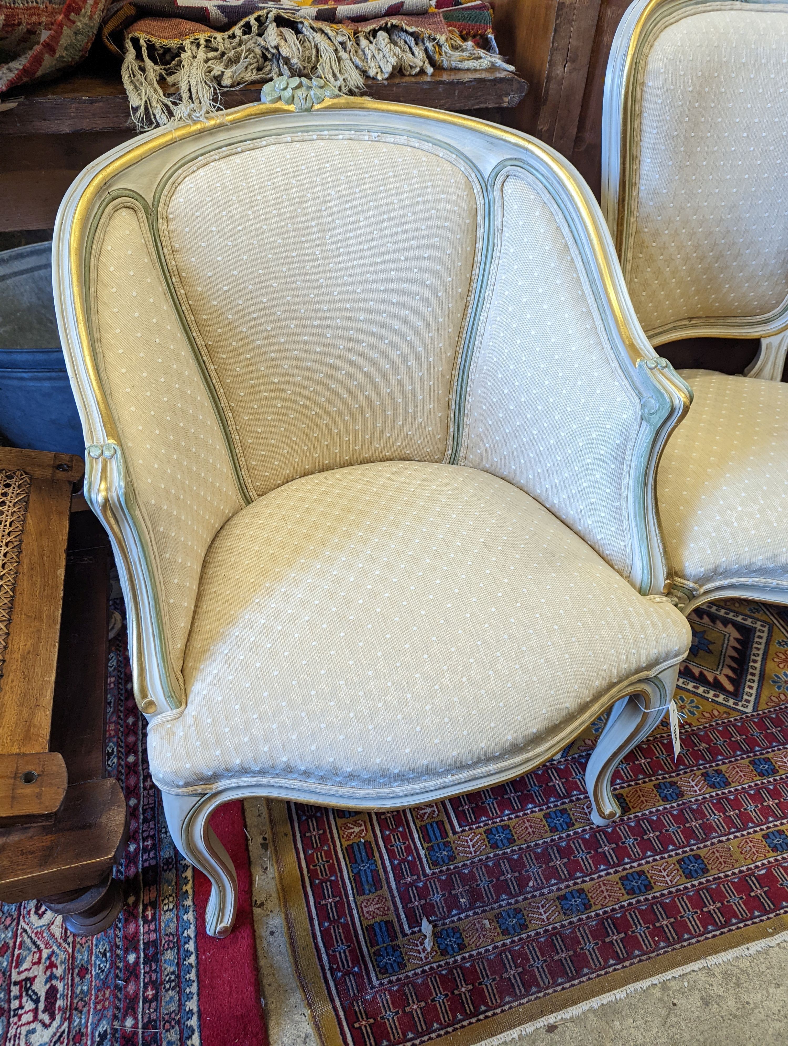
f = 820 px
estimated depth of the chair seat cushion seen at (400, 641) = 90.9 centimetres
the point at (640, 261) camera distance = 127.6 centimetres
the point at (307, 359) z distance from camera = 109.3 centimetres
